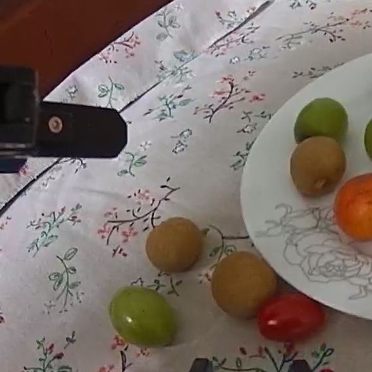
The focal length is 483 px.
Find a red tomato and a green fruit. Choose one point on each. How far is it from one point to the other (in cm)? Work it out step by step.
Red tomato: at (290, 316), depth ≈ 18.8 cm
Green fruit: at (143, 314), depth ≈ 20.9 cm
Difference across the image ≈ 6.2 cm
Depth difference = 20.9 − 18.8 = 2.1 cm
Straight-line distance = √(difference across the image² + depth difference²) = √(6.2² + 2.1²) = 6.5 cm
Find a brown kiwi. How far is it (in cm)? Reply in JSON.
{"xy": [316, 165], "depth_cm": 22.4}
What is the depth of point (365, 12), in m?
0.36
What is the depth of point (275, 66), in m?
0.34
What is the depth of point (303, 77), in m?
0.32
